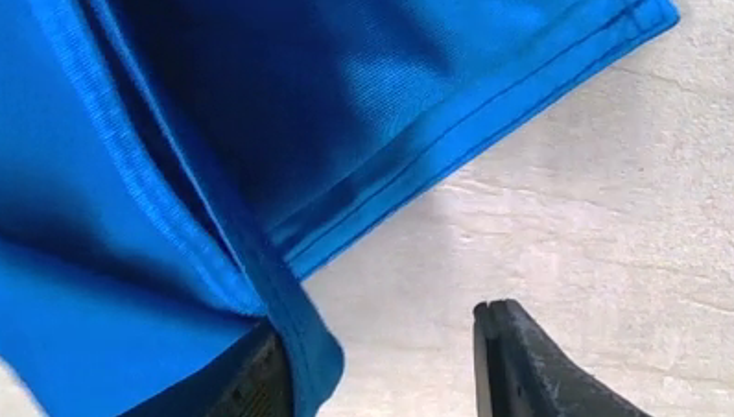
[request] Which of the two, the surface at (236, 286) or the napkin at (109, 11), is further from the camera?
[reply] surface at (236, 286)
[request] Which of the two, the surface at (224, 172) or the surface at (286, 371), is further from the camera?
[reply] surface at (224, 172)
[request] Which of the two, the surface at (627, 113) or the surface at (83, 384), is further from the camera?
[reply] surface at (83, 384)
[request] The napkin at (109, 11) and the surface at (627, 113): distance? (Unit: centimeters) Leave out the unit.
[reply] 10.3
[request] Q: distance between the surface at (412, 131) and the surface at (236, 286)? (Unit: centimeters) Leave out the unit.
[reply] 5.2
[request] Say how far the surface at (286, 371) is from the surface at (224, 172). (Unit: centimeters) Leave out the unit.
[reply] 6.2
[request] Give me the depth of the surface at (83, 187). (Unit: centimeters) Leave out the unit.
[reply] 17.8
